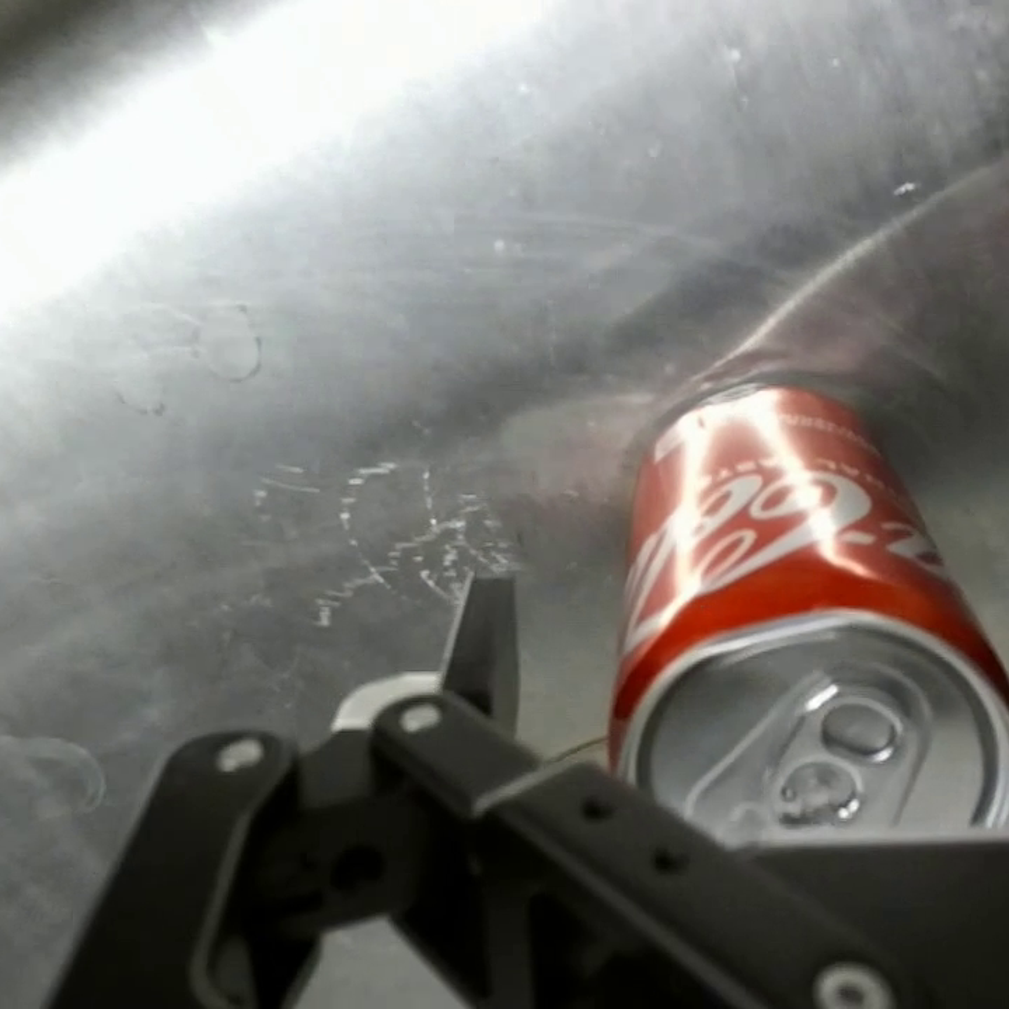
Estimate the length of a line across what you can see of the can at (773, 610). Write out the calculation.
True size ≈ 4.8 cm
Opposite edges: (626, 618), (966, 600)
Size in the image = √((966 - 626)² + (618 - 600)²) = 340 px
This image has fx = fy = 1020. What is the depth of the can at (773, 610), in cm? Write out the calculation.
Depth = focal length × true size / size in the image = 1020 × 4.8 / 340 = 14.4 cm
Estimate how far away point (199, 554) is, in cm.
24.5
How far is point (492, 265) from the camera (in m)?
0.22
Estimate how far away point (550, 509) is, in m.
0.24
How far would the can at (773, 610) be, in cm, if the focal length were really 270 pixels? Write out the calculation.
Depth = focal length × true size / size in the image = 270 × 4.8 / 340 = 3.8 cm
